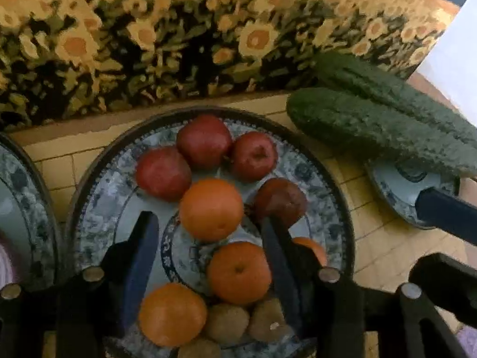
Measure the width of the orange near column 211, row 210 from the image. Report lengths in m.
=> roughly 0.034 m
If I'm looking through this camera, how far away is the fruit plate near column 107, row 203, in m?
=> roughly 0.158 m
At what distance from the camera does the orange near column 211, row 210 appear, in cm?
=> roughly 14.4 cm
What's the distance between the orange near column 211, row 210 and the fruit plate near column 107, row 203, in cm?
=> roughly 6.2 cm
